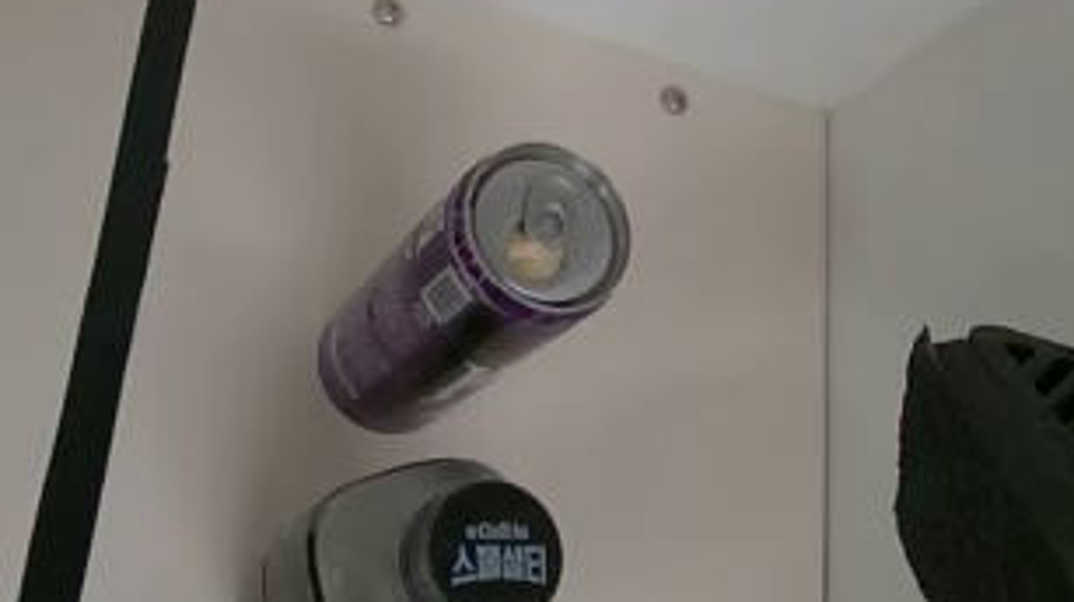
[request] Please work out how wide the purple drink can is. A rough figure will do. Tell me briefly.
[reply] 5 cm or so.
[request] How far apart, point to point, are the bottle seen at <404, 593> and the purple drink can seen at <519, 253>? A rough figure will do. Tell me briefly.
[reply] About 10 cm, straight-line.
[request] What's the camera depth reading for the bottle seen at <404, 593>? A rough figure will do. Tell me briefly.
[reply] The depth is 36 cm.
